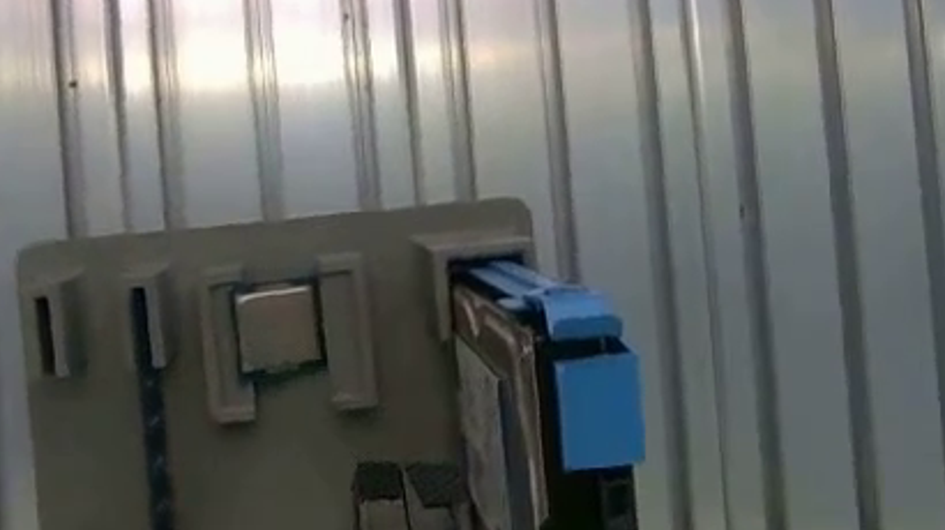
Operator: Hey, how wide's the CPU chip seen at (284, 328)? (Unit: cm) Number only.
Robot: 3.2
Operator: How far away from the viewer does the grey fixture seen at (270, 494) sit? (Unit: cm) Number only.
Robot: 36.2
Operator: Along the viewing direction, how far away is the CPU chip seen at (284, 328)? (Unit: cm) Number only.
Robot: 35.6
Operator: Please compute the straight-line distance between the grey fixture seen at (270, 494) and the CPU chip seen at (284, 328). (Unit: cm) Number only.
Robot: 6.8
